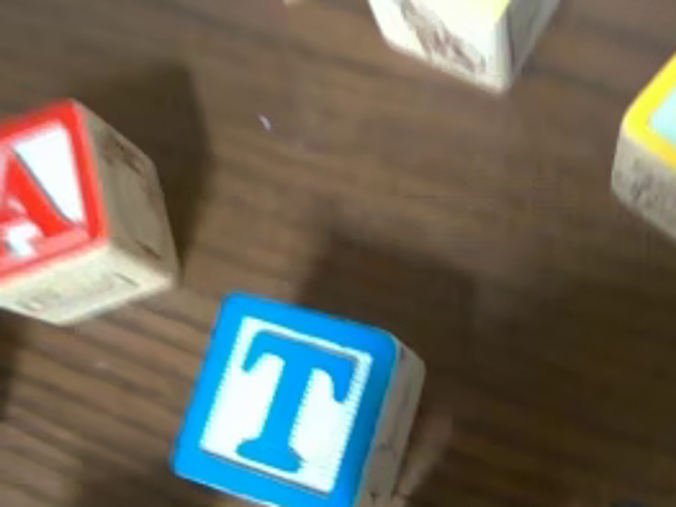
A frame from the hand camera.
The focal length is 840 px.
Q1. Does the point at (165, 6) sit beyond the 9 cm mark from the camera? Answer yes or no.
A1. yes

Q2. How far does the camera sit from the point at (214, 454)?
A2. ~13.1 cm

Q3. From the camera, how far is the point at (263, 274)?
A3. ~17.0 cm

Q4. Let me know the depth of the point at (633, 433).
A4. ~14.4 cm

